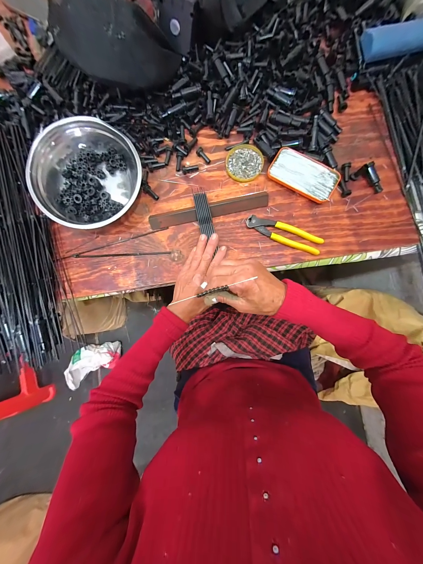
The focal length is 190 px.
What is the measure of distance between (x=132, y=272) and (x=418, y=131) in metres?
0.698

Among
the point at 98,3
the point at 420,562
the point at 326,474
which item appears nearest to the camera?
the point at 420,562

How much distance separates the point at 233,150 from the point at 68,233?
1.415 feet

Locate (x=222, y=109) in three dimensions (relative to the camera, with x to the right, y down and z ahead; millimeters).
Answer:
(25, -404, 456)

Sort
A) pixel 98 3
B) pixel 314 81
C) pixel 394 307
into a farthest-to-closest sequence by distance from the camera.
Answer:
pixel 394 307, pixel 314 81, pixel 98 3

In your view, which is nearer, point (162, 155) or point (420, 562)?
point (420, 562)

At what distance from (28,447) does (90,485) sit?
1.510 metres

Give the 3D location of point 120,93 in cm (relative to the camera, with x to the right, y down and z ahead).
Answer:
(-21.3, -44.2, 45.7)

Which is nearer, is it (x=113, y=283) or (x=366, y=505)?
(x=366, y=505)

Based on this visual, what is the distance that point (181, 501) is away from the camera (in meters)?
0.175

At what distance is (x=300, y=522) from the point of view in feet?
0.474

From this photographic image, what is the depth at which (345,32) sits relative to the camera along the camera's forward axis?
45.9 cm

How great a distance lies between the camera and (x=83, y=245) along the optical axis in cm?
45.2

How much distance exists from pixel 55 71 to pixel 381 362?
0.902 metres

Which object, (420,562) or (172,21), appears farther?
(172,21)

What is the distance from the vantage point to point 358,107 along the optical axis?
45.9cm

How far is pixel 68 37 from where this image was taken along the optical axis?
1.204ft

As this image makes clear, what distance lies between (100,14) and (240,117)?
30.7cm

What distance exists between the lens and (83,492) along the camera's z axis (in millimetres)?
215

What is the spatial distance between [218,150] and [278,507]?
579 millimetres

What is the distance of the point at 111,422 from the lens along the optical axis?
11.46 inches

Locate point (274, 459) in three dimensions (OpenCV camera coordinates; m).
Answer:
(0.062, 0.175, 0.192)

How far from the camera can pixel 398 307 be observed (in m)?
0.574
